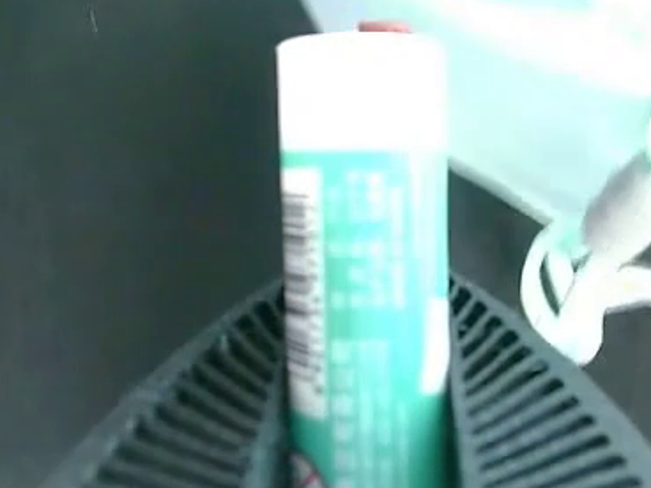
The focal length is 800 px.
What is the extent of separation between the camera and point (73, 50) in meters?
0.38

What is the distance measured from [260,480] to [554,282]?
259mm

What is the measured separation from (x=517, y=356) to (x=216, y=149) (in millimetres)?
272

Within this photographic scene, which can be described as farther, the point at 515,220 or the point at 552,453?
the point at 515,220

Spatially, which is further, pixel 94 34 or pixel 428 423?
pixel 94 34

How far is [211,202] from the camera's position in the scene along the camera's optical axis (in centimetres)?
35.4

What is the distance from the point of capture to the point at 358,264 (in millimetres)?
104

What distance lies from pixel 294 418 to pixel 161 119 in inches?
11.07

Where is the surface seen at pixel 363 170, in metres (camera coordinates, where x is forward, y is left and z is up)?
(0.103, -0.005, 0.009)

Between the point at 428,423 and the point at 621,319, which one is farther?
the point at 621,319

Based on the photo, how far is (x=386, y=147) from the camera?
10.3 cm

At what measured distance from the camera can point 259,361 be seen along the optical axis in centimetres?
11.3

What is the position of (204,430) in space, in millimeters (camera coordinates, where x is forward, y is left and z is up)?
(99, 14, -22)

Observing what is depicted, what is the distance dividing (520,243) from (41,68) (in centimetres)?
23.0

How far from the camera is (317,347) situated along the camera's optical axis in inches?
4.17

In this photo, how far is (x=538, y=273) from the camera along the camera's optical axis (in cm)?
33.6

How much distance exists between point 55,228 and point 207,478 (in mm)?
274

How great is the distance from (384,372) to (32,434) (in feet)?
0.83

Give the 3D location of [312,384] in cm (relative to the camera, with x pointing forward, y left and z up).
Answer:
(10.6, 0.2, -1.8)

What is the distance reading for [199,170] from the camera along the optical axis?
0.36 m

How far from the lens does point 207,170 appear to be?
36.1 cm
